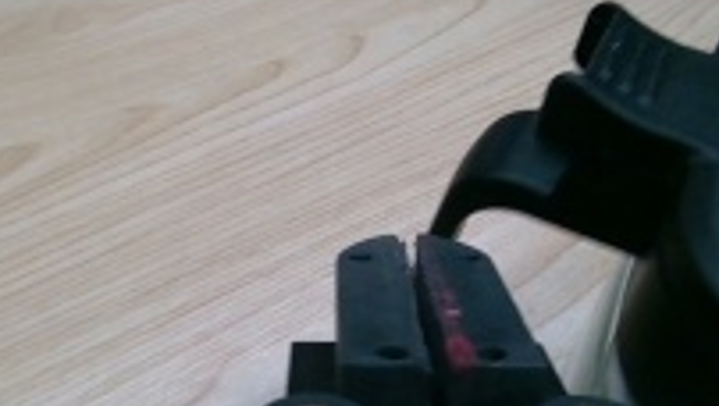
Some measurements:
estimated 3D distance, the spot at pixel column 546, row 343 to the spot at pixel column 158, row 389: 87 millimetres
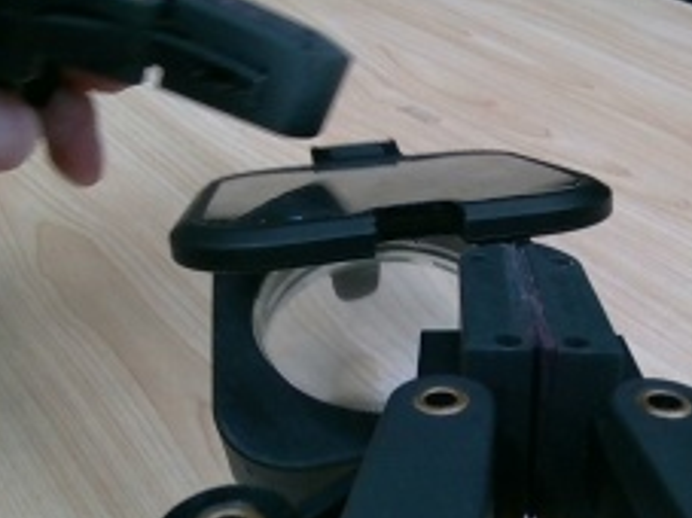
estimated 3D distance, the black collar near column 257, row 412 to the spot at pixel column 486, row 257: 51 millimetres
